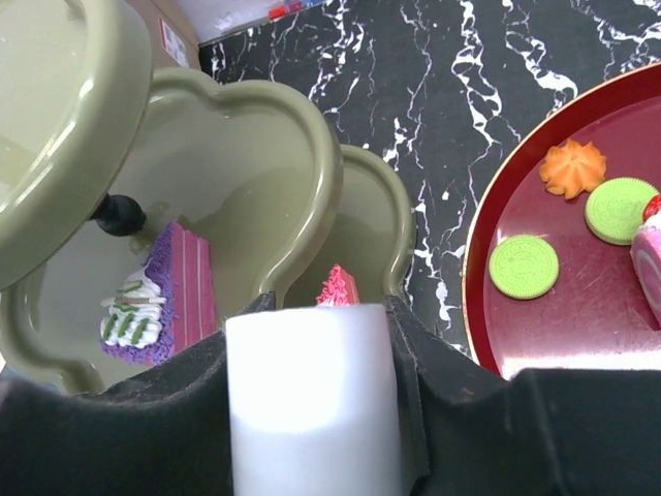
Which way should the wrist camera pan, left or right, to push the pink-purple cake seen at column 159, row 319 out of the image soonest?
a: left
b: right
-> b
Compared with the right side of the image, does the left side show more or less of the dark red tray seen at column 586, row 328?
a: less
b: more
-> a
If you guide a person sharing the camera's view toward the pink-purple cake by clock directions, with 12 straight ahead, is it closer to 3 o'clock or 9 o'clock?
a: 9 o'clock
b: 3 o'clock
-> a
